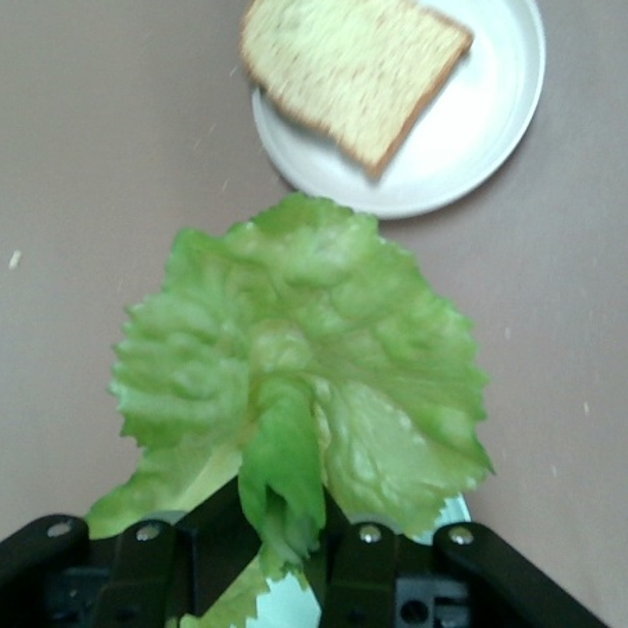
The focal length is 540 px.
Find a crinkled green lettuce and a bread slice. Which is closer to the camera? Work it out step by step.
Crinkled green lettuce: pixel (294, 362), depth ≈ 16.3 cm
Bread slice: pixel (347, 56), depth ≈ 36.7 cm
Comparison: 16.3 < 36.7
Answer: crinkled green lettuce
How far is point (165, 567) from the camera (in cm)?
9.5
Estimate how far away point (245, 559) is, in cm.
11.9
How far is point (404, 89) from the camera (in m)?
0.364
